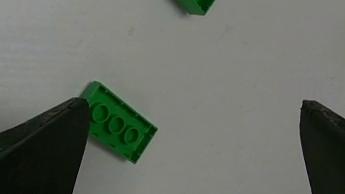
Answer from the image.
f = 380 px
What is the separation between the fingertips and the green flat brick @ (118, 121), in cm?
14 cm in a straight line.
